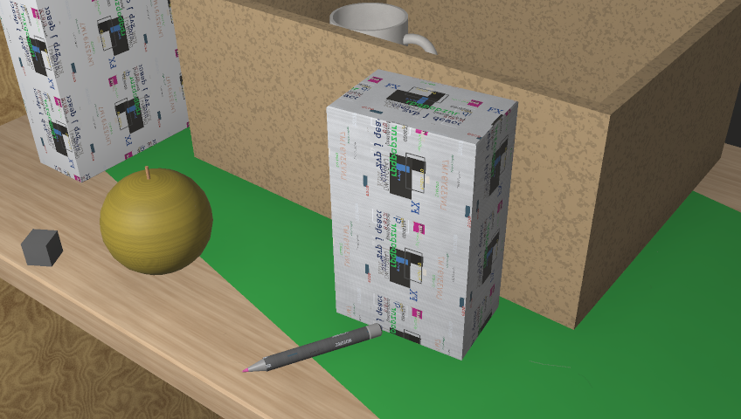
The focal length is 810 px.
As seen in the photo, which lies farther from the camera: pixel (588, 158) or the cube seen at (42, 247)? the cube seen at (42, 247)
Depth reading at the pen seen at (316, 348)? 55.2 centimeters
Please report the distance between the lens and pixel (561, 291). 56.6 centimeters
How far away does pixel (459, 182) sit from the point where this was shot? 47.7 centimeters
